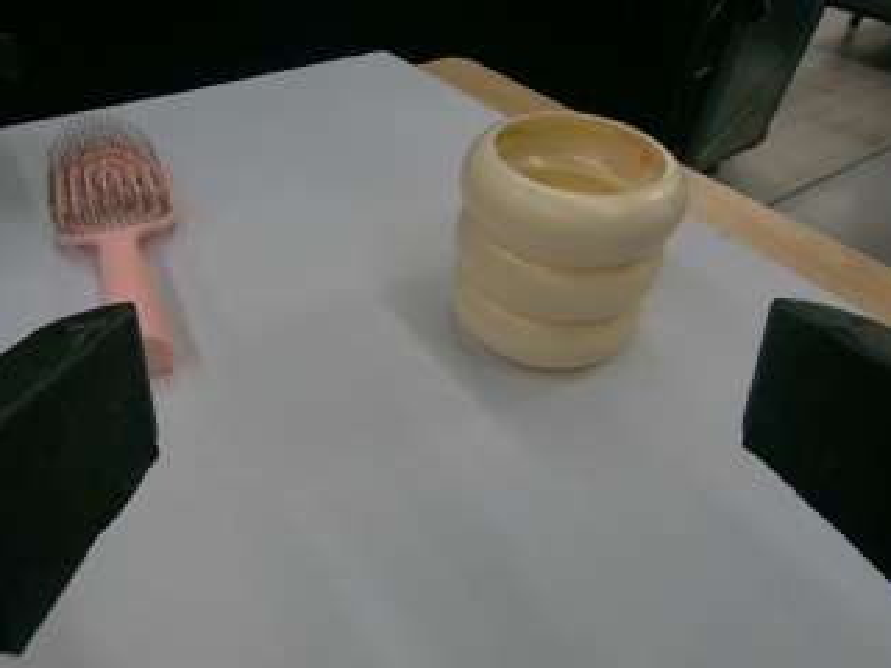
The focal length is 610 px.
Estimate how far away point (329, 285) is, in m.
0.353
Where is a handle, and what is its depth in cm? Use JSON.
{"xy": [126, 285], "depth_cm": 30.5}
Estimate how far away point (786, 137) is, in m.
2.187
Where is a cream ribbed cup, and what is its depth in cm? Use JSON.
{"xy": [535, 190], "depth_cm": 24.9}
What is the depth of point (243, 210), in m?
0.405
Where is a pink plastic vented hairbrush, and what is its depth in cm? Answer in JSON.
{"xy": [112, 207], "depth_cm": 36.4}
